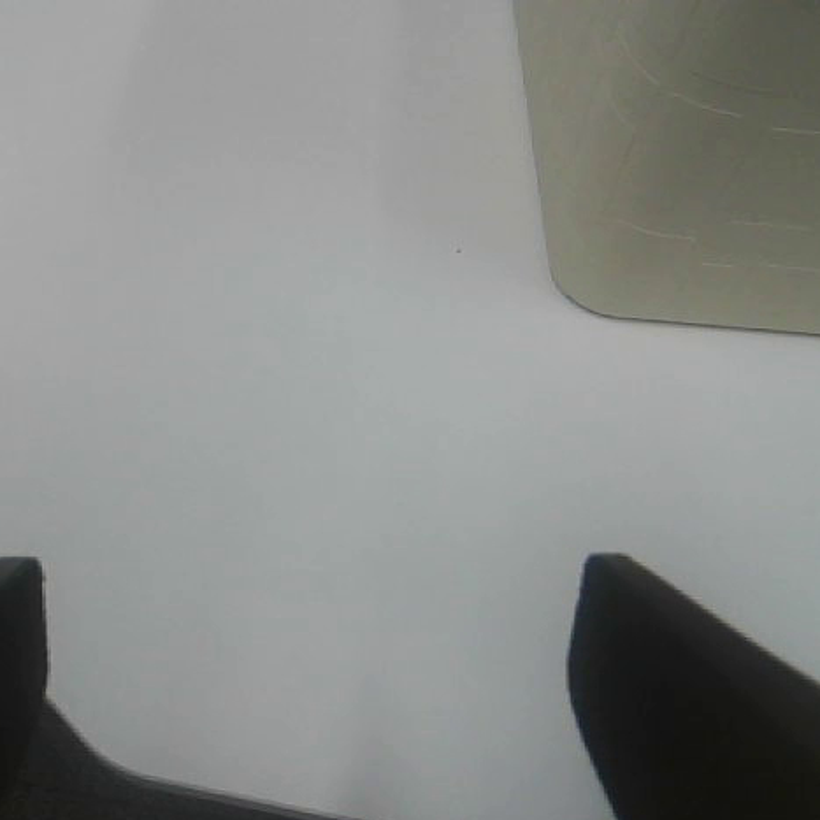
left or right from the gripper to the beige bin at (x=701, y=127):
right
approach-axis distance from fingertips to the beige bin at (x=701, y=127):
9.2 in
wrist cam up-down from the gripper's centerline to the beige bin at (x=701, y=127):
up: 1.8 in
